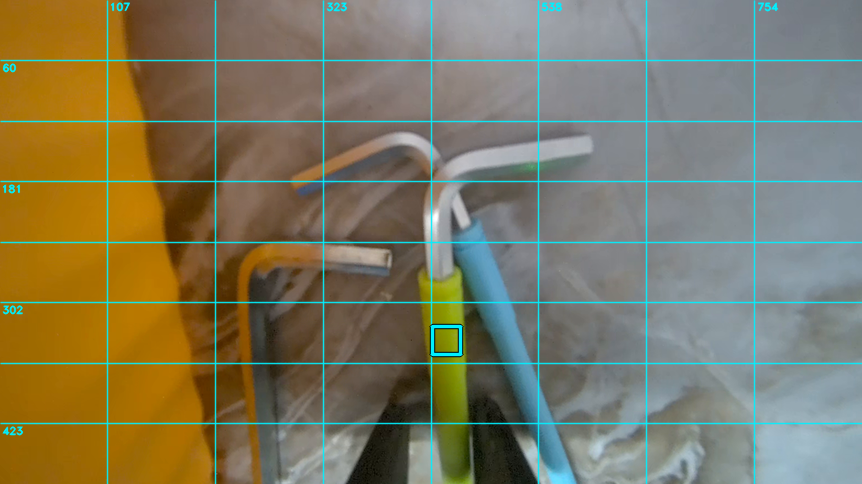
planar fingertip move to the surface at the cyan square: Left by 0.0 inches / up by 1.3 inches.
